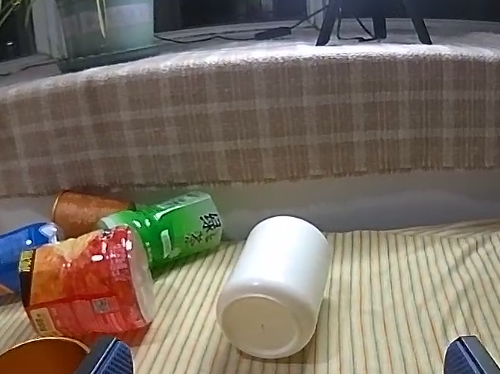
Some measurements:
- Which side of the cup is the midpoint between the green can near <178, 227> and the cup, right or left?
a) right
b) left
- a
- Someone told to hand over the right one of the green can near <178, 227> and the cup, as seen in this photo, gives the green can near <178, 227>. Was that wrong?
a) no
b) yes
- a
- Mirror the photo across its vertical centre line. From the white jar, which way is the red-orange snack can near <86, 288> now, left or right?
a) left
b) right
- b
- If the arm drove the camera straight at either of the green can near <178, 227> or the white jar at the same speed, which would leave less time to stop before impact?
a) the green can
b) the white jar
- b
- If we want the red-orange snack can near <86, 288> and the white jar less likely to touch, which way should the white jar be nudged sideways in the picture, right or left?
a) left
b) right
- b
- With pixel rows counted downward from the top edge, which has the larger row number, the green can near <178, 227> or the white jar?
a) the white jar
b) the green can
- a
